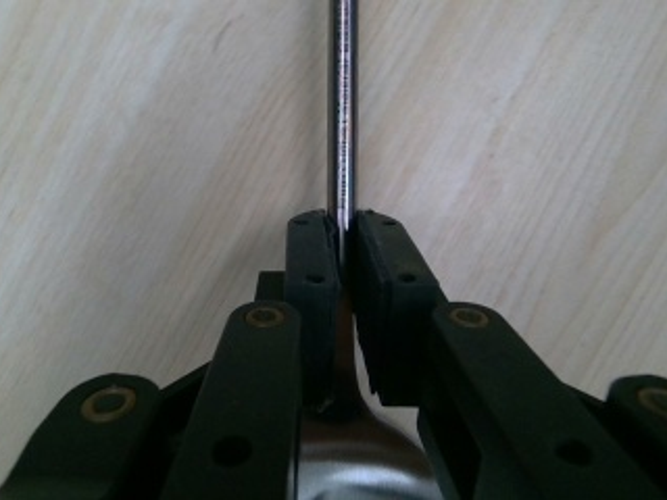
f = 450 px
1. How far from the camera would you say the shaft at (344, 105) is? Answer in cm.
9.5 cm.
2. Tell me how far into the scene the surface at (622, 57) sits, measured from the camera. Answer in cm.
12.6 cm.
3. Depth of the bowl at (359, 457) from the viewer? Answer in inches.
3.8 in.
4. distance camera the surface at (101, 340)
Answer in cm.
10.9 cm.
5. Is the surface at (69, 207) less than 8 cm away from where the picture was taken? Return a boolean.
False
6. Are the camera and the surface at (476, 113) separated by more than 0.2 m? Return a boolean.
False
